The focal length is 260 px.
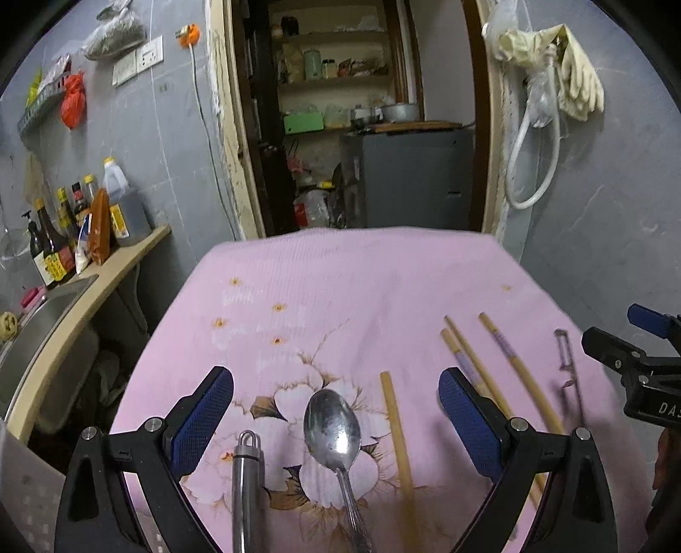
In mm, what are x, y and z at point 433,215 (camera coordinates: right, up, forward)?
(408, 345, 1019)

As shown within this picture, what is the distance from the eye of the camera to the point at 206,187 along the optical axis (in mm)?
561

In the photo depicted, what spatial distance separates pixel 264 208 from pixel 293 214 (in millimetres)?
740

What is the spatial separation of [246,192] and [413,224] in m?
0.71

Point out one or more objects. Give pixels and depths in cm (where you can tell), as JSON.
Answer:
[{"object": "wooden chopstick", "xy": [398, 438], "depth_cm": 15.6}, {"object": "hose", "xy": [555, 150]}, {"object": "steel spoon", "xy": [334, 429], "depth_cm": 15.1}, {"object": "wire peeler", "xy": [567, 366]}, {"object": "steel handle", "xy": [247, 477], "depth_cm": 13.4}, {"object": "sink counter", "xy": [98, 272]}]

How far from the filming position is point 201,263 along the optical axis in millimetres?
341

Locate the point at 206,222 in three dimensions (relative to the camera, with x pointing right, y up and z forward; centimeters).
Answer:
(-34.7, 19.9, 61.6)

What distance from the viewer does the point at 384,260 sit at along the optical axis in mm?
320

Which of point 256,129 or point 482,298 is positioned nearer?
point 482,298

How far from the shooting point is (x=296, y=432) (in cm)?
16.7

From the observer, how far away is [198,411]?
3.01 inches

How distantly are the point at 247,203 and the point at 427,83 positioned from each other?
1.37 meters

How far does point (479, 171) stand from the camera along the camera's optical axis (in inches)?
25.73

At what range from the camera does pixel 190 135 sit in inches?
18.60

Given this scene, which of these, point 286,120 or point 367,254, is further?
point 286,120

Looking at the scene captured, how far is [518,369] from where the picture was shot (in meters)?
0.18

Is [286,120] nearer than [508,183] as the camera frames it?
No

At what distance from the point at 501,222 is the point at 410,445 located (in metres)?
0.74
